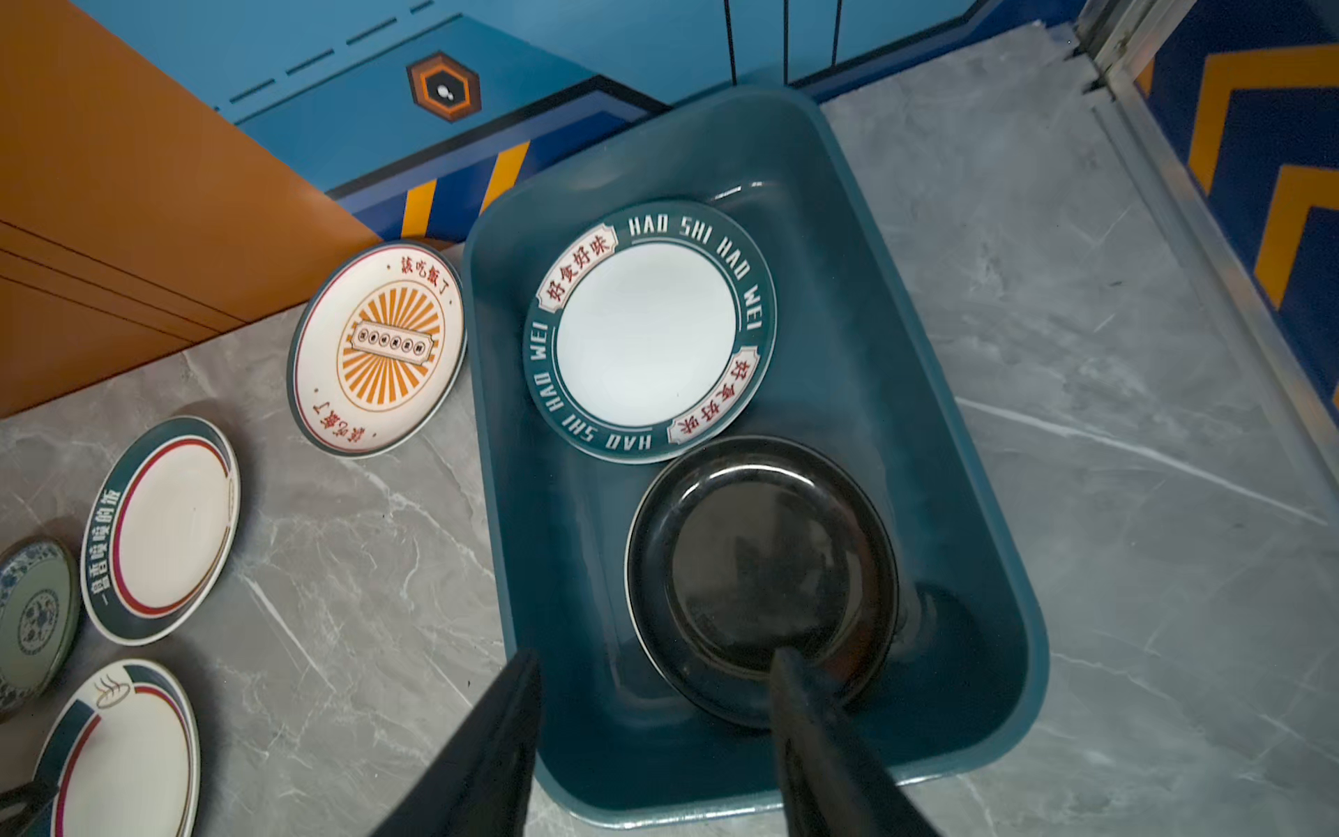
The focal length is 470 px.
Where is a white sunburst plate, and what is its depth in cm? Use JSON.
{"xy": [379, 338], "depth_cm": 41.1}
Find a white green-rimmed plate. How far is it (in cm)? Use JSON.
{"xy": [648, 338], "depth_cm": 33.0}
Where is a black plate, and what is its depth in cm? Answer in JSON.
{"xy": [760, 547], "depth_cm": 28.1}
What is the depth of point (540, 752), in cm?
23.2
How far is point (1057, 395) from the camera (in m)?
0.276
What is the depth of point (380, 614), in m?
0.357
